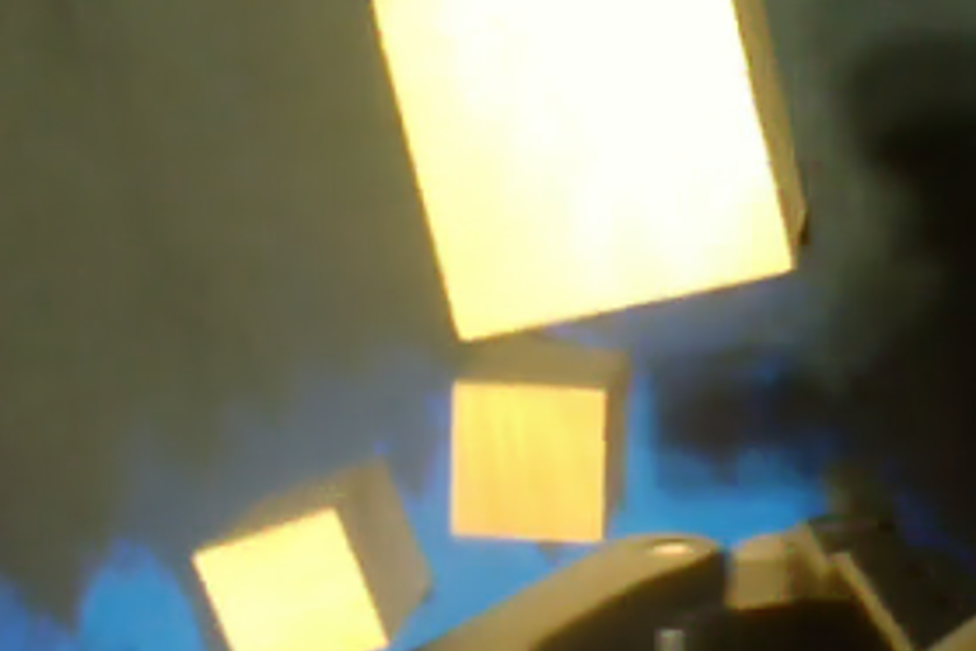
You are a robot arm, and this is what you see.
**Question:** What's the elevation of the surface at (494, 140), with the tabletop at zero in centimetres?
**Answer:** ~5.9cm

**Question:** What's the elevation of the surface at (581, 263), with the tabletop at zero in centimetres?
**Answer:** ~5.9cm

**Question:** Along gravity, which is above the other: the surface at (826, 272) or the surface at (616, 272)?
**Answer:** the surface at (616, 272)

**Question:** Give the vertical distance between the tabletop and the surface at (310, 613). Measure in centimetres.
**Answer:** ~2.8cm

